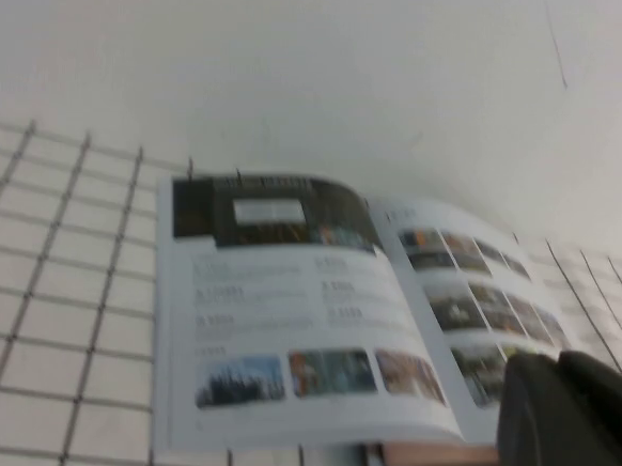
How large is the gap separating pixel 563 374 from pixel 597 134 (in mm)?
681

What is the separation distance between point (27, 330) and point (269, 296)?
0.174 m

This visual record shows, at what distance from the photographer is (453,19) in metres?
0.609

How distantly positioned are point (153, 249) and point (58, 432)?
18.7cm

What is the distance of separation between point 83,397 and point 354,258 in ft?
0.814

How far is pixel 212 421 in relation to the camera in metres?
0.416

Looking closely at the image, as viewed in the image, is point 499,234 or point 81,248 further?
point 499,234

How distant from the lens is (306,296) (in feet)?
1.664

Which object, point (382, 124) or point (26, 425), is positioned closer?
point (26, 425)

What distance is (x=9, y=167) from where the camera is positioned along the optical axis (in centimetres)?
55.4

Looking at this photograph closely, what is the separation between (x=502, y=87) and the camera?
66.3 cm

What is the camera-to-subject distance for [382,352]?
47.9 cm

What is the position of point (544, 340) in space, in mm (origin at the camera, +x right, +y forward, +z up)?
(211, 591, -98)

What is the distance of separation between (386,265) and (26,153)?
0.337 m

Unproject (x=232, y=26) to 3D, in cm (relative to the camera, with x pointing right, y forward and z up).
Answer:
(-7.1, 58.8, 18.8)

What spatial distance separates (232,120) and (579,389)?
0.589 metres

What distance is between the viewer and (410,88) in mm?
652

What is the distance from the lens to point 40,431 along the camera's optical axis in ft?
1.245

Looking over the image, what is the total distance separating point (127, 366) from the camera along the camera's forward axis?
43.7cm

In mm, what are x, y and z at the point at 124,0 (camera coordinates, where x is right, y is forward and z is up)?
(-161, 561, 201)
